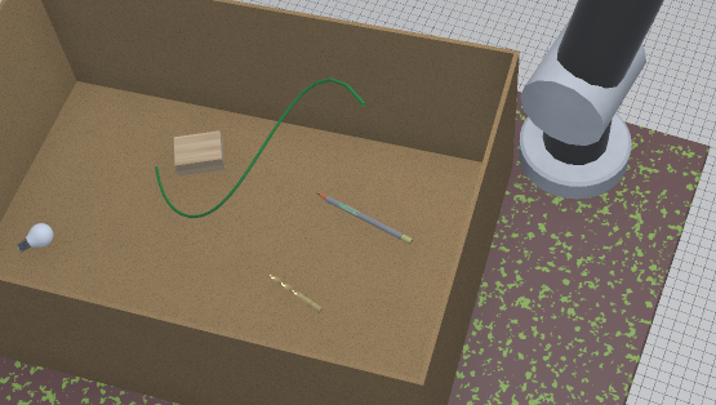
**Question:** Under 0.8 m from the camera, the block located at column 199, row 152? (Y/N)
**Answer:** N.

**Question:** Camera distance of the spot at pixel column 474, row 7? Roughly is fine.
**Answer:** 2.5 m.

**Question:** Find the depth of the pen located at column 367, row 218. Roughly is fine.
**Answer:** 1.4 m.

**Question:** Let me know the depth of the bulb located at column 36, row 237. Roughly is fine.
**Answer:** 1.4 m.

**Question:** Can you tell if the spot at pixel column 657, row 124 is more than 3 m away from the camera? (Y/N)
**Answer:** N.

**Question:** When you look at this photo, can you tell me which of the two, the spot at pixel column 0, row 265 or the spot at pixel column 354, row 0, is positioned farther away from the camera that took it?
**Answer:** The spot at pixel column 354, row 0.

